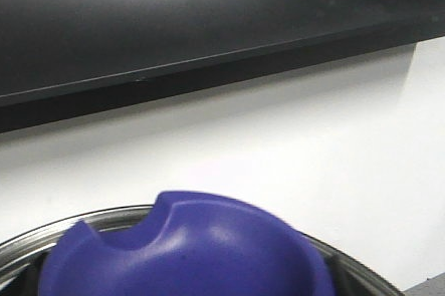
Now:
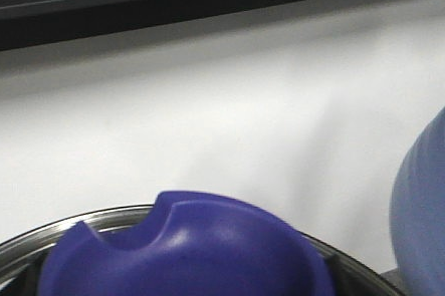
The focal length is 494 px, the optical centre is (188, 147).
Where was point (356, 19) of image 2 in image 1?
[281, 91]
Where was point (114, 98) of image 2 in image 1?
[53, 178]
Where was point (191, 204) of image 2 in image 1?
moved
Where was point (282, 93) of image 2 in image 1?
[219, 162]
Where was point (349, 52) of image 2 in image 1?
[278, 121]
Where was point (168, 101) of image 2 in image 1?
[108, 177]
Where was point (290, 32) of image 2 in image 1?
[222, 106]
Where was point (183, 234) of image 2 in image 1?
moved
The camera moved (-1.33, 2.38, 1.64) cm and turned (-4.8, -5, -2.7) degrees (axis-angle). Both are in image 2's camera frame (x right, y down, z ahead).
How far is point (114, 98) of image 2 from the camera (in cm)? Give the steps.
Same point in image 1: (53, 178)
Lens distortion: small
Corrected for the turn = (53, 178) rotated by (4.8, 5, 2.7) degrees = (98, 131)
Parallax in y = 131 − 98 = 33 px
Pixels from centre = 131 − 147 = -16 px
Depth = (focal length × move down − pixels from centre × move ahead) / parallax = (494 × 2.38 − (-16) × 1.64) / 33 = (1175.72 − (-26.24)) / 33 = 1201.96 / 33 = 36.4 cm
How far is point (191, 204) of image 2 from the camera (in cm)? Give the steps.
Same point in image 1: it moved, so can't triangulate
Depth ≈ 12.5 cm
